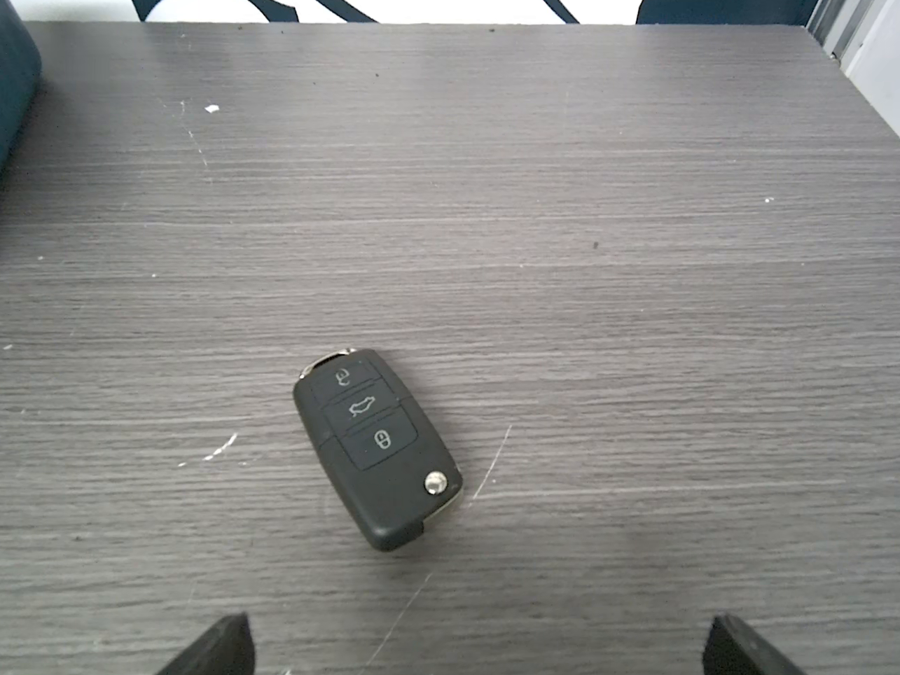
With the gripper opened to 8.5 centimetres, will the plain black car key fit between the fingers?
yep
